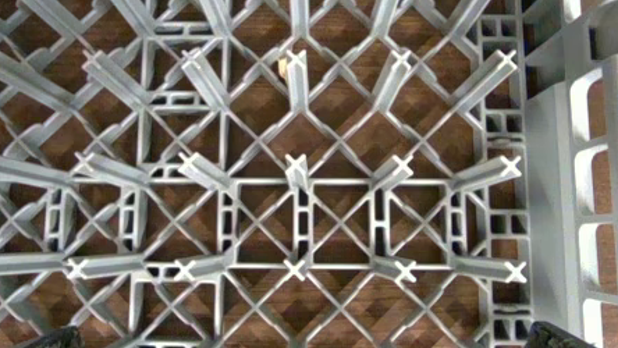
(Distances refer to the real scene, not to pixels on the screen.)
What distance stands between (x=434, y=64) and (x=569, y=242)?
0.145 meters

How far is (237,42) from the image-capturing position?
12.43 inches

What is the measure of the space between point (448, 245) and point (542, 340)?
0.208 meters

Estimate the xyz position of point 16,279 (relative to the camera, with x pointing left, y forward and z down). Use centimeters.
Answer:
(19.7, 29.8, 7.1)

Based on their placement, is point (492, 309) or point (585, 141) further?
point (492, 309)

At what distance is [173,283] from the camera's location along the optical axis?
29.5cm

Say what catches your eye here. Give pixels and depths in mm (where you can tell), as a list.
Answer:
- grey dishwasher rack (295, 203): 298 mm
- small beige crumb (284, 67)

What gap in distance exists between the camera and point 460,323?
29.6 centimetres

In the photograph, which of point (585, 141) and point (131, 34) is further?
point (131, 34)

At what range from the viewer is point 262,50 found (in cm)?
32.2

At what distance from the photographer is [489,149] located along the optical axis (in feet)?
1.006

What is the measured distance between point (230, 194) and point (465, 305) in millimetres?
173

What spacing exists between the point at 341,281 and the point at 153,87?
0.187 metres

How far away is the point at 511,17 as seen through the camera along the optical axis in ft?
1.024

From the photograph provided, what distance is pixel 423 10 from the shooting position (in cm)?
32.1

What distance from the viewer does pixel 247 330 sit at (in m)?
0.295

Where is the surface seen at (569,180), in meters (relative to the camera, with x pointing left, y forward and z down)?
(-0.148, 0.255, 0.004)

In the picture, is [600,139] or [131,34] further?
[131,34]
